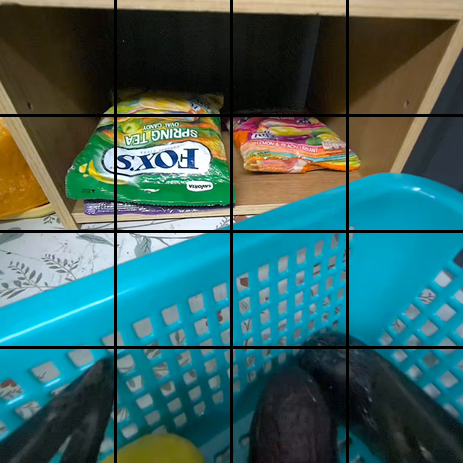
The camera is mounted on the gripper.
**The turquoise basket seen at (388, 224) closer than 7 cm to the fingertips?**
no

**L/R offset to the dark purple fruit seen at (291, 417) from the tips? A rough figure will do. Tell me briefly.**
My estimate is 2 cm right.

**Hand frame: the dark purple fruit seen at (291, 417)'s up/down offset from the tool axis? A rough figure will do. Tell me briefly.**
That's 3 cm down, gripper frame.

